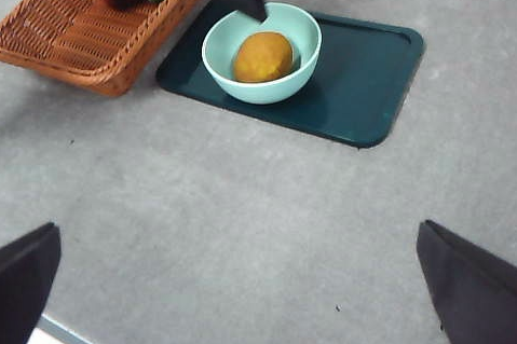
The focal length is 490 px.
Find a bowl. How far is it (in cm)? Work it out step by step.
Pixel: (288, 19)
Opposite edges: (208, 69), (320, 39)
Size in pixels = sqrt((320 - 208)**2 + (69 - 39)**2) = 116 px
Actual size ~ 11.5 cm
Depth = focal length * actual size / size in pixels = 490 * 11.5 / 116 = 48.6 cm
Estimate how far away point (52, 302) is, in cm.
41.5
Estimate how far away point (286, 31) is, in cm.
52.1
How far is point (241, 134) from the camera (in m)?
0.491
